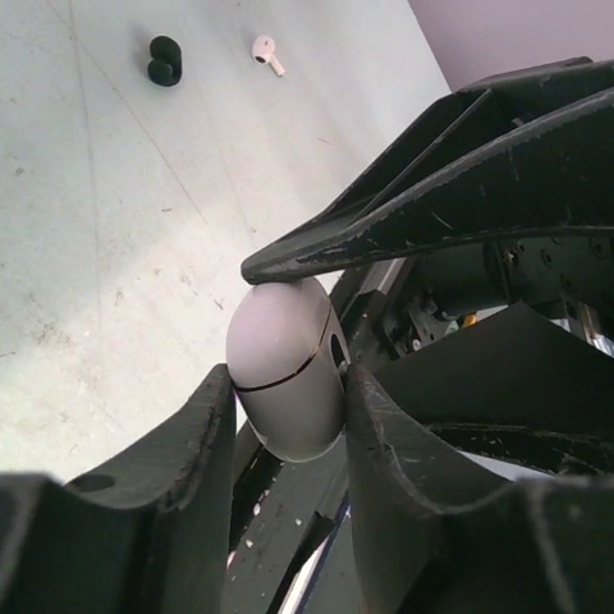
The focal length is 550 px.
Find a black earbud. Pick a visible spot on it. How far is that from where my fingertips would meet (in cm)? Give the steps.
Where the fingertips would meet: pixel (295, 374), depth ≈ 14.9 cm
Black earbud: pixel (163, 69), depth ≈ 30.0 cm
Ahead = object depth - fingertip depth = 30.0 - 14.9 = 15.1 cm
Right of the fingertips ≈ -7.5 cm
Down from the fingertips ≈ -14.8 cm
Total distance = √(ahead² + right² + down²) = √(15.1² + (-7.5)² + (-14.8)²) = 22.4 cm
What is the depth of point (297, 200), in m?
0.380
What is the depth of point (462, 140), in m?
0.135
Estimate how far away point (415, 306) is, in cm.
45.0
